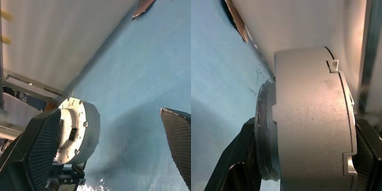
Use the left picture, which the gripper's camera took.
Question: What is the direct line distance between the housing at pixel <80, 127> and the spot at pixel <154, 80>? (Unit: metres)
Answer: ~0.168 m

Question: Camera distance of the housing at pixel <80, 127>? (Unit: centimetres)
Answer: Close to 16.8 cm.

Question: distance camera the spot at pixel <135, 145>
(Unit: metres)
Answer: Approximately 0.251 m.

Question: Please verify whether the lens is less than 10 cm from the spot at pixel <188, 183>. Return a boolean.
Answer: true

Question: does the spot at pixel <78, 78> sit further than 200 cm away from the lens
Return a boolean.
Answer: false

